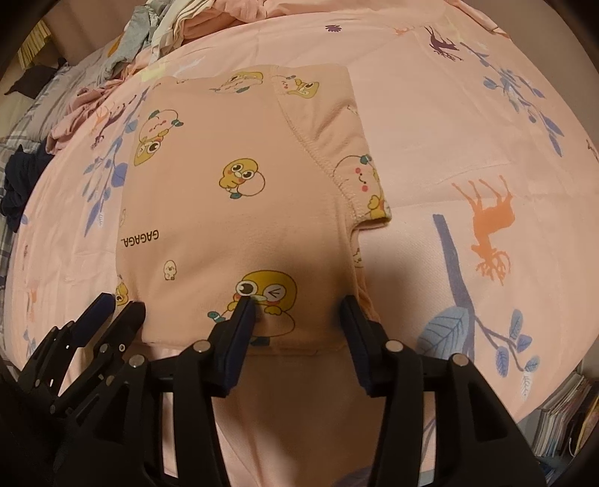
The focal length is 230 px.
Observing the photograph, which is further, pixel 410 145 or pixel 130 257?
pixel 410 145

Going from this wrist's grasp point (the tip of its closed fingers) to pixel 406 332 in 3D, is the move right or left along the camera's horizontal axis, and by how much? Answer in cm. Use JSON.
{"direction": "right", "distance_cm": 5.5}

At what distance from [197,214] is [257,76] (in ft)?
0.427

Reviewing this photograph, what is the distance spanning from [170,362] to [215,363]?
19mm

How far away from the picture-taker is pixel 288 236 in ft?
0.380

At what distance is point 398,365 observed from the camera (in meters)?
0.064

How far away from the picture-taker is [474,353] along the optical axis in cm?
9.4

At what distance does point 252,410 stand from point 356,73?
294mm

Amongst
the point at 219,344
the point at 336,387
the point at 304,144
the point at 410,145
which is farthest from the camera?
the point at 410,145

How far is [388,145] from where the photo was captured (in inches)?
5.79

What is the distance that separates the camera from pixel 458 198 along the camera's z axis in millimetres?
125

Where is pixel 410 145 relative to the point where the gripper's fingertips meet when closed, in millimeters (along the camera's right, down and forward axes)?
(80, -110, 16)

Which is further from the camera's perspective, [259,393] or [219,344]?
[259,393]

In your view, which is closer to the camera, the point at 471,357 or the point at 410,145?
the point at 471,357

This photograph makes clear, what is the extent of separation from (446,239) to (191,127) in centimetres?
18.0

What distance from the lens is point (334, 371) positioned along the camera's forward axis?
10.4cm

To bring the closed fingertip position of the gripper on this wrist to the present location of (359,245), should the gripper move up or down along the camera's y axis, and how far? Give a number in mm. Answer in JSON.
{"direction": "up", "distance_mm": 36}

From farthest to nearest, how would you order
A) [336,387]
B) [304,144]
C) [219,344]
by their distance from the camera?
[304,144] → [336,387] → [219,344]

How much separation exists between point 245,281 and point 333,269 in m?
0.046

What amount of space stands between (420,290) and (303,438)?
0.105 m

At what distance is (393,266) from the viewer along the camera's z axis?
119 millimetres

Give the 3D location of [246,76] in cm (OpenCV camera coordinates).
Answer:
(-4.6, -14.3, 15.3)

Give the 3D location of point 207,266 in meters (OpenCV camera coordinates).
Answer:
(-0.052, 0.012, 0.120)

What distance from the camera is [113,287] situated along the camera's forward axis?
0.449ft

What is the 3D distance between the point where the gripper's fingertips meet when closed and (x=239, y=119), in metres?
0.125

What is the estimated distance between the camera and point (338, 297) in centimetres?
11.2

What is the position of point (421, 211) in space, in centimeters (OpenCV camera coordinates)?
(7.5, -2.0, 12.6)
